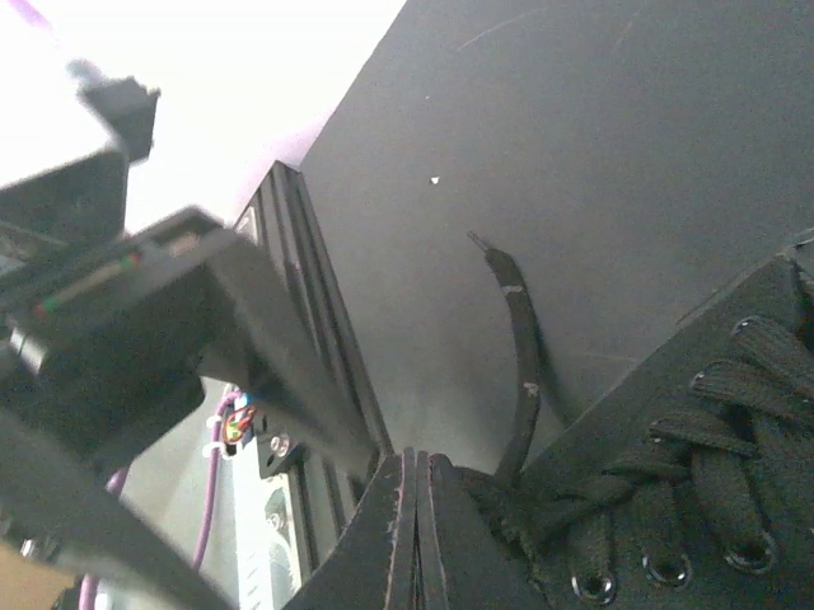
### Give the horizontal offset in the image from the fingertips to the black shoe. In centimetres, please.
5.6 cm to the right

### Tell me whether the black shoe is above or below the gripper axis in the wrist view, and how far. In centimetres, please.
1.4 cm down

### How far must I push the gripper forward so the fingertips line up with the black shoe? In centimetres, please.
around 0.8 cm

